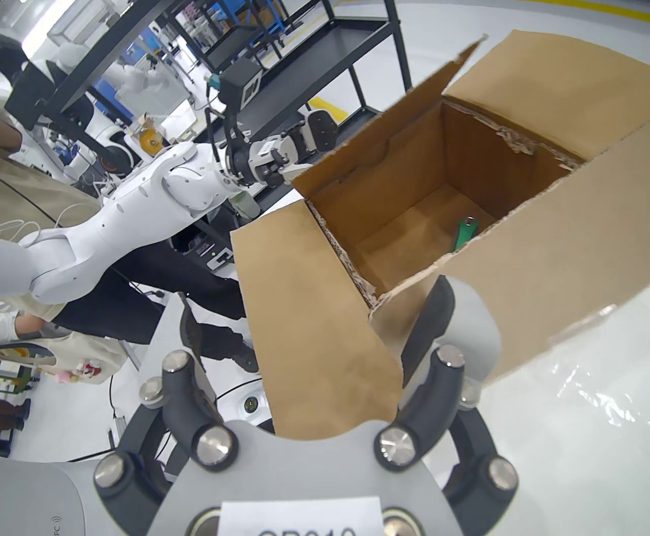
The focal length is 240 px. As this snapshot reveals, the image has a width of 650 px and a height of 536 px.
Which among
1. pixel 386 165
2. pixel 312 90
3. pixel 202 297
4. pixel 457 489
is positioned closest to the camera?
pixel 457 489

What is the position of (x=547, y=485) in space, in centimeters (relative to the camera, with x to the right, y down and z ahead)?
(24.3, 22.5, 22.8)

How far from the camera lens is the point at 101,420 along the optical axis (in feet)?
4.13

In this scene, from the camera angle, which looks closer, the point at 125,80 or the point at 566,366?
the point at 566,366

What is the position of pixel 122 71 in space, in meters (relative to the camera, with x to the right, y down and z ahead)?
(-0.879, -0.898, 1.004)

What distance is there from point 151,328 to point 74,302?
229 millimetres

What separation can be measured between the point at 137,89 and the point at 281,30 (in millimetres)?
3152

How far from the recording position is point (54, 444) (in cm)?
127.3

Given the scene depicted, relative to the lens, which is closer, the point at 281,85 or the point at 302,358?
the point at 302,358

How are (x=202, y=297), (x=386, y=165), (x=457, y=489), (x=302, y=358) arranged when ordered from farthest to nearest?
(x=202, y=297)
(x=386, y=165)
(x=302, y=358)
(x=457, y=489)

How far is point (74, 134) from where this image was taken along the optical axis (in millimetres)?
483

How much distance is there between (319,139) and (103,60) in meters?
0.49

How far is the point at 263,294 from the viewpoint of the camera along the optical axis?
0.920ft

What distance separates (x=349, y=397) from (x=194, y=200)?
38.5 centimetres

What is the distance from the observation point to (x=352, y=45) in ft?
2.14

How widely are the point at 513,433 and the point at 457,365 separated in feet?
1.01

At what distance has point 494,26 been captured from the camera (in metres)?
1.50

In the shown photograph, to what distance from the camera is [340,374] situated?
209 mm

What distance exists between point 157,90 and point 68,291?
1346 millimetres

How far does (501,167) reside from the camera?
284 mm

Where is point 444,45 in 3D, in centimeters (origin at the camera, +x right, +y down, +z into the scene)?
(94.1, -166.6, 165.0)

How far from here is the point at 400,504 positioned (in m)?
0.05

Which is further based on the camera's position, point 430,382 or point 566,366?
point 566,366
